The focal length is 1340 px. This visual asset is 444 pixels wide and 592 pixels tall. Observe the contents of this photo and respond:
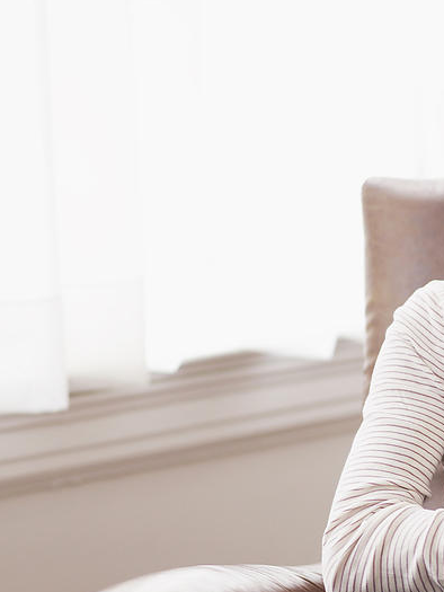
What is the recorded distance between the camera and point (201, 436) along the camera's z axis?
2210mm

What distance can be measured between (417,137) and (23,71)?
29.9 inches

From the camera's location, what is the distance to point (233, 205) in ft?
7.15

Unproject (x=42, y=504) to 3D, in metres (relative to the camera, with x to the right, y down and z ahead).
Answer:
(-0.28, 0.32, 2.07)

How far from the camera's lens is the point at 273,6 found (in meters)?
2.19

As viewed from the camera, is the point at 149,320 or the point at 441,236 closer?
the point at 441,236

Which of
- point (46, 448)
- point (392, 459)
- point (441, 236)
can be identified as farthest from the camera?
point (46, 448)

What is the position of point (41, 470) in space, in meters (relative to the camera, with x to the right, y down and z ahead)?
(-0.27, 0.27, 2.04)

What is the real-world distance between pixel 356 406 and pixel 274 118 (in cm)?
55

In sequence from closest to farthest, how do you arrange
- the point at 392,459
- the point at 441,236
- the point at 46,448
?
the point at 392,459
the point at 441,236
the point at 46,448

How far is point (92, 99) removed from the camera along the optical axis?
1983mm

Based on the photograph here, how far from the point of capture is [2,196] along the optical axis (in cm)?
190

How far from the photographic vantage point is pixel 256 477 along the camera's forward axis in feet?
7.60

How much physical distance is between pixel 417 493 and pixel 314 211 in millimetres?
940

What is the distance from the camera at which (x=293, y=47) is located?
222 cm

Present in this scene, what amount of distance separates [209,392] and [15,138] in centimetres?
55

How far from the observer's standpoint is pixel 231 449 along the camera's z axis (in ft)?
7.44

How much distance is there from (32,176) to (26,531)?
21.6 inches

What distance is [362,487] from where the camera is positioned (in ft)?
4.45

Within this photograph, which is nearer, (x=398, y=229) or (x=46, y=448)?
(x=398, y=229)

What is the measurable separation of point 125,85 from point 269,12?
321mm

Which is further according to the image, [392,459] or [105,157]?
[105,157]

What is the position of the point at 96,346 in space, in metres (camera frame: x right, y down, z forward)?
(-0.19, 0.08, 2.03)
